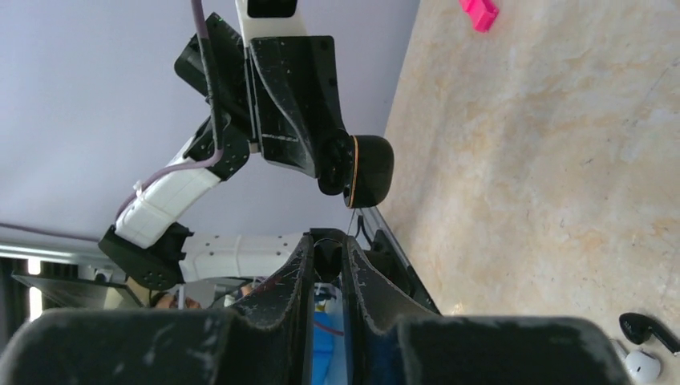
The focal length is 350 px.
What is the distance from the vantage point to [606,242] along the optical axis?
0.794 feet

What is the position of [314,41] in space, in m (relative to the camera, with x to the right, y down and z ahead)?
(-0.021, -0.127, 0.285)

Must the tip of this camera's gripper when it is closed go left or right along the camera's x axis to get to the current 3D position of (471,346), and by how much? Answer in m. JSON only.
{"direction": "right", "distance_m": 0.016}

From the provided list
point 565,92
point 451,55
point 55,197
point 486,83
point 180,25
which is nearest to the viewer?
point 565,92

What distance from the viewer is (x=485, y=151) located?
1.307 ft

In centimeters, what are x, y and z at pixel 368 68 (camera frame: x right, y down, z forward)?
(6.3, -28.1, 76.9)

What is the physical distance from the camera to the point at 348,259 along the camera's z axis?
11.3cm

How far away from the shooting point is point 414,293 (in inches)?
20.00

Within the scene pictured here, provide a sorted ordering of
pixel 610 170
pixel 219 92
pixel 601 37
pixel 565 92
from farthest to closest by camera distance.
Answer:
pixel 219 92 → pixel 565 92 → pixel 601 37 → pixel 610 170

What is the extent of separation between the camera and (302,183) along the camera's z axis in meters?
0.846

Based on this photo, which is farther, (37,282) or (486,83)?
(37,282)

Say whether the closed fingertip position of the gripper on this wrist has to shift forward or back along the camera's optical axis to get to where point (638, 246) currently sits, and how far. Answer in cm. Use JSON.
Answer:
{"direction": "forward", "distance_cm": 7.2}

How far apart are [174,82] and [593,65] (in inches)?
28.29

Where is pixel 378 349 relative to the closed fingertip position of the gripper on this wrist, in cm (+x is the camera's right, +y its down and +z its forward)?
(0.9, 0.0, -10.3)

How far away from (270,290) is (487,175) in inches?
13.95

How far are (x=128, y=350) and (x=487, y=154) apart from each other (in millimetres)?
412

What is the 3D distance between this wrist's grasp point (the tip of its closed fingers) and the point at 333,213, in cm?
74.5

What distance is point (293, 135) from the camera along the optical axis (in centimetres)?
26.9

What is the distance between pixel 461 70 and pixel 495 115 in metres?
0.121

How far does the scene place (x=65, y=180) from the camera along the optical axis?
759 millimetres

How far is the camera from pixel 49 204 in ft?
2.544

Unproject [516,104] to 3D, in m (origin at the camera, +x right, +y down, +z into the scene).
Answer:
(0.184, -0.094, 0.358)

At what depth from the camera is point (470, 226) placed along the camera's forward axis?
0.403 m

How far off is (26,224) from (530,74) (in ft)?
3.371

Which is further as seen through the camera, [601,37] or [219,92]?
[219,92]

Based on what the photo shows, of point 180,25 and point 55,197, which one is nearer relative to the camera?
point 180,25

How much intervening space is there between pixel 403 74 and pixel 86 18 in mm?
625
